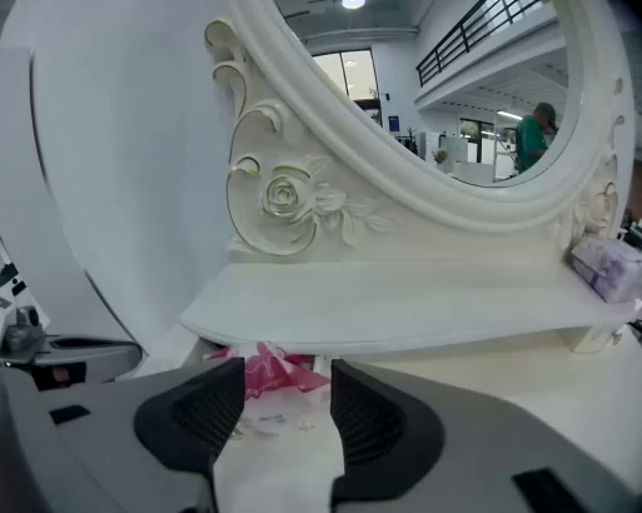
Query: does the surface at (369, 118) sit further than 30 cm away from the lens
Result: no
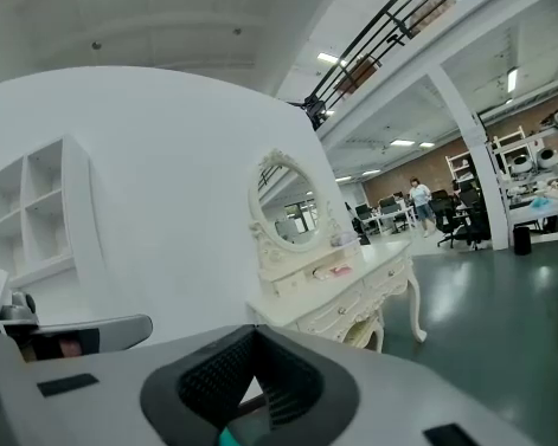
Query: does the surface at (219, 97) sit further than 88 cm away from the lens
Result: yes
